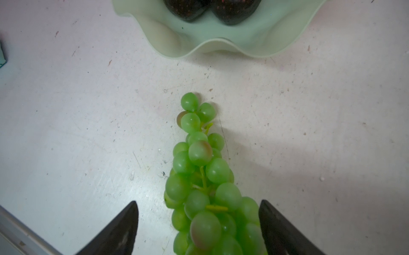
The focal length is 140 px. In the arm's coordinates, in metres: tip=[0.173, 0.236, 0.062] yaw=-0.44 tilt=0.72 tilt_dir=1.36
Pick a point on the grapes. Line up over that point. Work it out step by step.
Grapes: pixel (199, 168)
Going straight down, the gripper lands at: (195, 208)
Gap right in the image ~ 0.001 m
Gap up in the image ~ 0.024 m
Image right, in the arm's axes = (cos(yaw), sin(yaw)) = (cos(-0.44), sin(-0.44)) = (0.905, -0.426)
Image up, in the arm's axes = (-sin(yaw), cos(yaw)) = (0.426, 0.905)
Move = gap right * image right + gap up * image up = 0.001 * (0.905, -0.426) + 0.024 * (0.426, 0.905) = (0.011, 0.021) m
Goal = tip + move = (0.173, 0.236) + (0.011, 0.021) = (0.184, 0.257) m
Distance to move = sqrt(0.011**2 + 0.021**2) = 0.024 m
Lined up to begin with (within 0.02 m)? 0.024 >= 0.02, so no
